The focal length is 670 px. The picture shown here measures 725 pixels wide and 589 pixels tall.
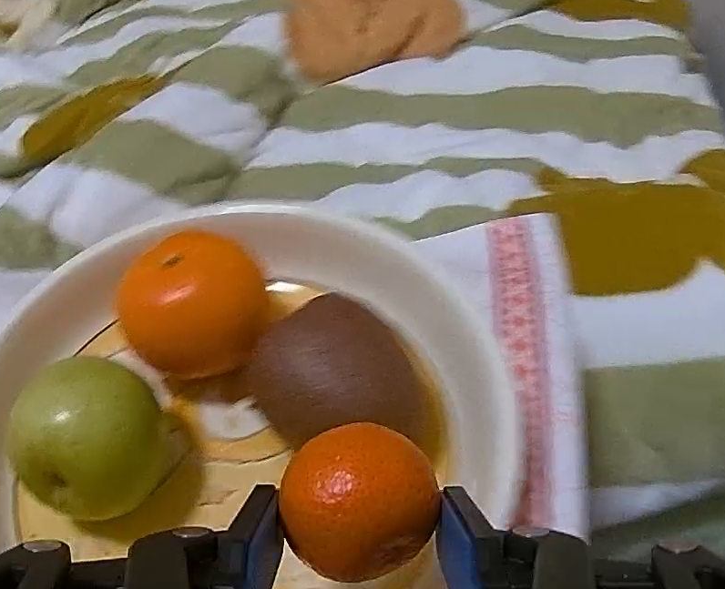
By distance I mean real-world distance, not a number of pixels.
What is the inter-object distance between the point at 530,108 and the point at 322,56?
0.242 meters

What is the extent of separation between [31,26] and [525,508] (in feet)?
3.401

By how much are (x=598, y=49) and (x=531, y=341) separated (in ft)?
1.965

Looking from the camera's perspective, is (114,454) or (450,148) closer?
(114,454)

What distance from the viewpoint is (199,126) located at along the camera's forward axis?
64.6cm

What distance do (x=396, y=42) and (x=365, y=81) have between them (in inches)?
2.84

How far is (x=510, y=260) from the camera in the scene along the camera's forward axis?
30.5 centimetres

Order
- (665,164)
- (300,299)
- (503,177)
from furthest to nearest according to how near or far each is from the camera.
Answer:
1. (665,164)
2. (503,177)
3. (300,299)

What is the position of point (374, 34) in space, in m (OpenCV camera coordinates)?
(0.015, -0.309, 0.767)

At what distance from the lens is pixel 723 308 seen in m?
0.377

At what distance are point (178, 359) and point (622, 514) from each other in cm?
30.6

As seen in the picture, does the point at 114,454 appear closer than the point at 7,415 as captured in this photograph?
Yes

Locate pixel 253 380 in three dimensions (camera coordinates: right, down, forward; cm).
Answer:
(-3.7, 2.9, 22.6)

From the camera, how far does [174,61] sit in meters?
0.787

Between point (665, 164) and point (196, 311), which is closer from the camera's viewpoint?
point (196, 311)

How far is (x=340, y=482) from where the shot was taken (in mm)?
123

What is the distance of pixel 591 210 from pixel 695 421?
16.5 cm

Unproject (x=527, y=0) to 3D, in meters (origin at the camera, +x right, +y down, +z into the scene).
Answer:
(0.217, -0.391, 0.823)

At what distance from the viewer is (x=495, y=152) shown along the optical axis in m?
0.626

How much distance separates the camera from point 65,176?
0.590 metres

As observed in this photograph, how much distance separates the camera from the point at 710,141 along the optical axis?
59.0 cm

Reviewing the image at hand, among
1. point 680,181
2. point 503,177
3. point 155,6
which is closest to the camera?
point 680,181

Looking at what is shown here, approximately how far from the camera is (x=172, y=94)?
0.665m
